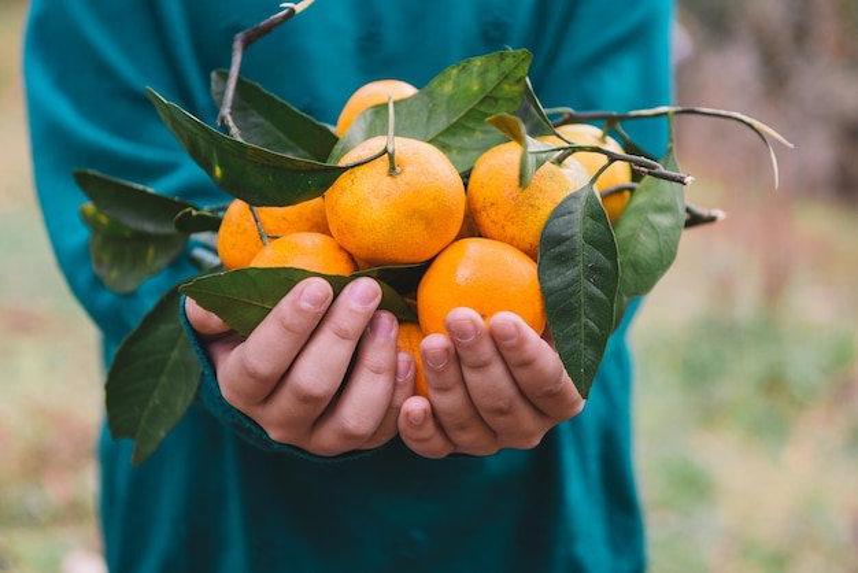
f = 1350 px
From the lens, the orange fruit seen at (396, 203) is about 53.8 cm away.
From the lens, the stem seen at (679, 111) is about 59.6 cm away.
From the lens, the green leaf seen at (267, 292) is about 54.9 cm away.
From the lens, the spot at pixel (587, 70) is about 77.7 cm away.
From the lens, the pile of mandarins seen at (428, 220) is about 54.3 cm away.
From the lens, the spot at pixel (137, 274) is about 68.2 cm away.
